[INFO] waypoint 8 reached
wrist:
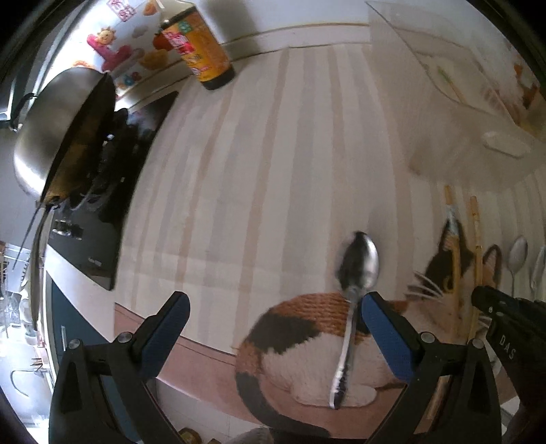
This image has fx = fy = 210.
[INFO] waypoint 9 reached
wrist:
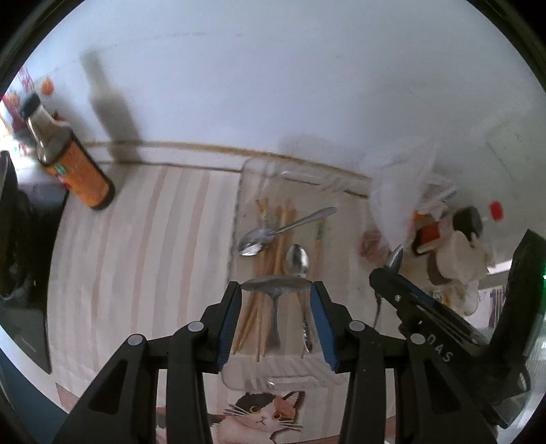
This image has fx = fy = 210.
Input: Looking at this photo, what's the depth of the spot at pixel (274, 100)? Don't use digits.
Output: twenty-four centimetres
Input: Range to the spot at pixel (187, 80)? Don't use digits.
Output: twenty-one centimetres
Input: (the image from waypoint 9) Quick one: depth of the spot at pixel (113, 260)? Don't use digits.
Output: twenty-eight centimetres
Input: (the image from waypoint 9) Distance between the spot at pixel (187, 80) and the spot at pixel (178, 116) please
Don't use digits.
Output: seven centimetres
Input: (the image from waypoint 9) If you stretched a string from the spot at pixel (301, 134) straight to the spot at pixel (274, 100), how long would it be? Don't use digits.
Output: eight centimetres
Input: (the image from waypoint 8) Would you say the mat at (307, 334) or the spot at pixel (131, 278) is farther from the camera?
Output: the spot at pixel (131, 278)
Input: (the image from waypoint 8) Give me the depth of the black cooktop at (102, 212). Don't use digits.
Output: thirty centimetres
